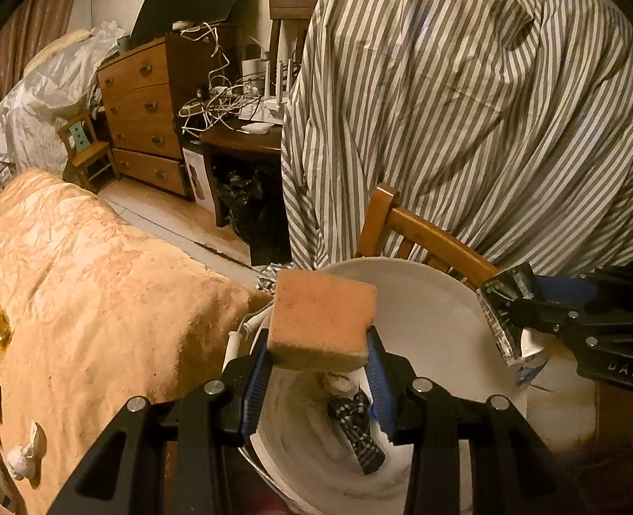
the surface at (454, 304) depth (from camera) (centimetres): 26.9
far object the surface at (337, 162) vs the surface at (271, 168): surface at (271, 168)
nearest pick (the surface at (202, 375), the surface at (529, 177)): surface at (202, 375)
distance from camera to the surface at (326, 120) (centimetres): 56.6
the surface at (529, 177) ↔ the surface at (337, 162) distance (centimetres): 47.8
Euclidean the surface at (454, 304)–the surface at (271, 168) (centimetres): 64.8
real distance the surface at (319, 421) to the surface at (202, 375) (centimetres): 16.7
